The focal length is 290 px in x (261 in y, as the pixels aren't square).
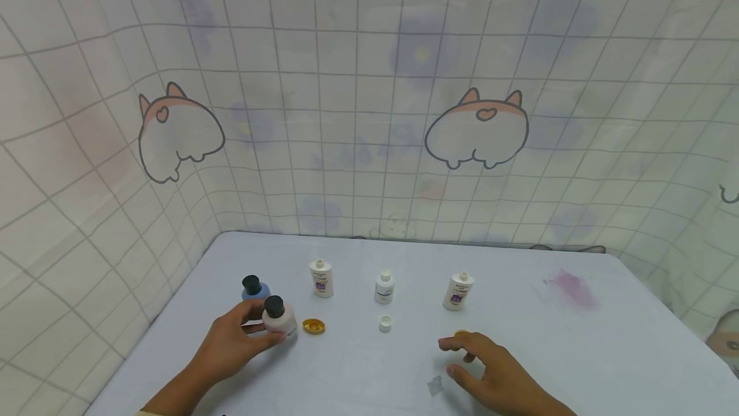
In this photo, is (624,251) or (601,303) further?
(624,251)

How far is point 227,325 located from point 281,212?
347 millimetres

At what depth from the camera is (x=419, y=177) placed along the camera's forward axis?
25.20 inches

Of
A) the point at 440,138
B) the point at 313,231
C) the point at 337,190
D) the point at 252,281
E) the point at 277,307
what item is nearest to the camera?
the point at 277,307

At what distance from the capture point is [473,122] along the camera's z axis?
0.554 m

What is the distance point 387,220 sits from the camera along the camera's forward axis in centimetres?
72.7

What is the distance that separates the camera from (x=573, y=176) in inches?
24.61

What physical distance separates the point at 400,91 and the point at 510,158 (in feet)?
0.920

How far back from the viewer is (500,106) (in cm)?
53.6

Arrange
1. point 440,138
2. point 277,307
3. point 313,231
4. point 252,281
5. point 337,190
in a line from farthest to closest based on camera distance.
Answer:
point 313,231 → point 337,190 → point 440,138 → point 252,281 → point 277,307

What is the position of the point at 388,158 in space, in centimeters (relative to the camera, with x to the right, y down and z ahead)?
(3.9, -11.9, 61.5)

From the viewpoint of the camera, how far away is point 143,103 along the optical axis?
1.469 feet

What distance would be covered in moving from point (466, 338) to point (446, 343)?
32mm

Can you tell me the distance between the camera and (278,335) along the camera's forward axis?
45.7 centimetres

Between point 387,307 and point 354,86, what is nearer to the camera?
point 354,86

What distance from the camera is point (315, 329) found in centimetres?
53.5

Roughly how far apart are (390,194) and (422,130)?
0.585ft

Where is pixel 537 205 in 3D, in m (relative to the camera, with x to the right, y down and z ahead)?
(0.394, -0.008, 0.677)

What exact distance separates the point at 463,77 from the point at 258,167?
1.498 ft

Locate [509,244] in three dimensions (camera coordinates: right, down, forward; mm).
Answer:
(366, 107, 757)

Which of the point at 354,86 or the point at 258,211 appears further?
the point at 258,211

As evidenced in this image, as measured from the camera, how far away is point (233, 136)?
22.97 inches

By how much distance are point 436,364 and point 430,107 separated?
1.671 feet
